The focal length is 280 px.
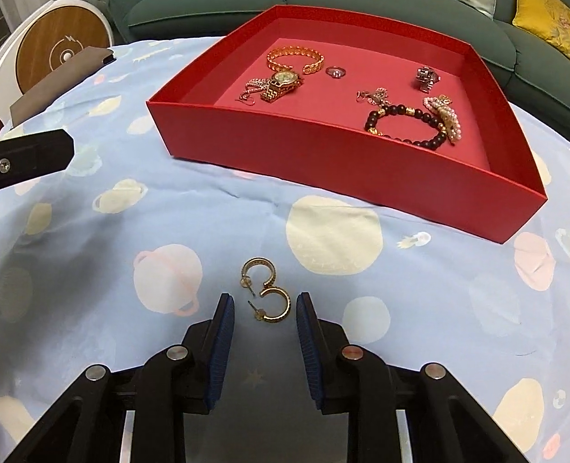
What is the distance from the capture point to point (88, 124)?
22.7 centimetres

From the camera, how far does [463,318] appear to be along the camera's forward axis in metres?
0.121

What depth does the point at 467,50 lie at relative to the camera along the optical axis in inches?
8.47

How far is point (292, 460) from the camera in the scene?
0.302 feet

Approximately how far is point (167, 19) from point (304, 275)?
3.568 ft

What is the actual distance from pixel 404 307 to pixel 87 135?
0.306 meters

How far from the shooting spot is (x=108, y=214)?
163 mm

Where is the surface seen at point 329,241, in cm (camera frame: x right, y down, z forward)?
(2.4, 0.5, 14.8)

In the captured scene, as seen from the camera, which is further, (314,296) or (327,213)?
(327,213)

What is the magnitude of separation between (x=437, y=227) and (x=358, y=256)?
52mm

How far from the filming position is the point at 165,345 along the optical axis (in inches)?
4.75

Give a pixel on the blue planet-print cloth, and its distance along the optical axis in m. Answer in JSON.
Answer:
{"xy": [174, 215], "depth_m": 0.160}

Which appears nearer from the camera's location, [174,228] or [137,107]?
[174,228]

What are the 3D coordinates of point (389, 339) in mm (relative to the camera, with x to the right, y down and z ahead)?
(51, 52, 120)

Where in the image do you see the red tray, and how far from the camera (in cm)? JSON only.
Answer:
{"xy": [335, 157], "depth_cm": 13.8}

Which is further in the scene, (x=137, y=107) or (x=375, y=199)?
(x=137, y=107)

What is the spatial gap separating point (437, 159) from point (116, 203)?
19.8 cm

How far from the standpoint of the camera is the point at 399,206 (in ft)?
0.495

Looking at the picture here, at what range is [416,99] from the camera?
0.219 meters
